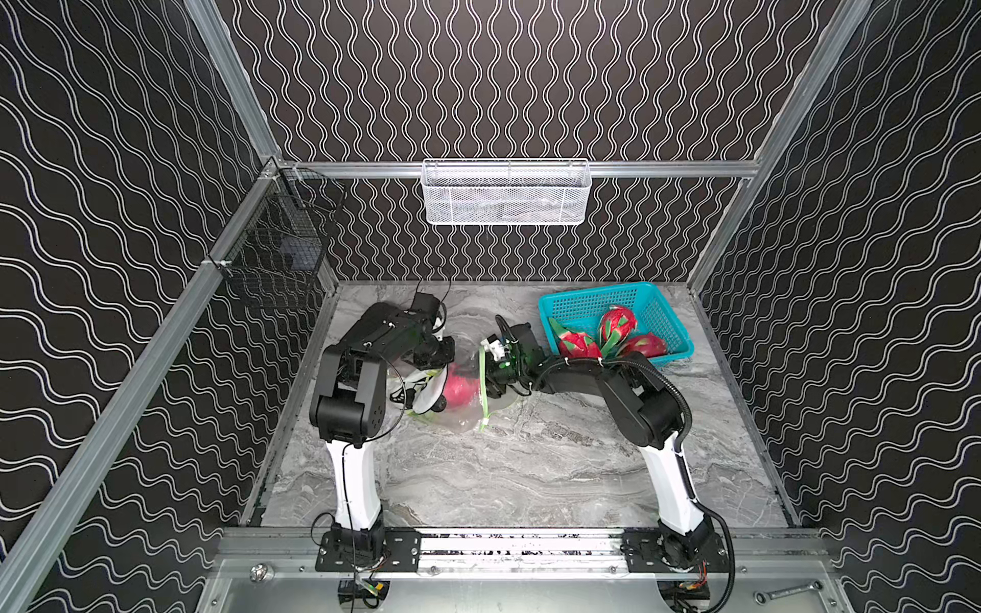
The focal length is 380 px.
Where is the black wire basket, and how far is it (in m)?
(283, 243), 0.927 m
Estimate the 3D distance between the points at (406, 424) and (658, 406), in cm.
59.3
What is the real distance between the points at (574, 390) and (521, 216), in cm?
44.6
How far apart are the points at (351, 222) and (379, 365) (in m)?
0.704
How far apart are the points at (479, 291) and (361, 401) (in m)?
0.718
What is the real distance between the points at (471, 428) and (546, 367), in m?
0.217
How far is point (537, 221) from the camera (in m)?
0.933
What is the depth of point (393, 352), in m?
0.643
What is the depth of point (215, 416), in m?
0.753
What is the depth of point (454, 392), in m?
0.880
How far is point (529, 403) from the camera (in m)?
0.970
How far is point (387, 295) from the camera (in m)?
1.207
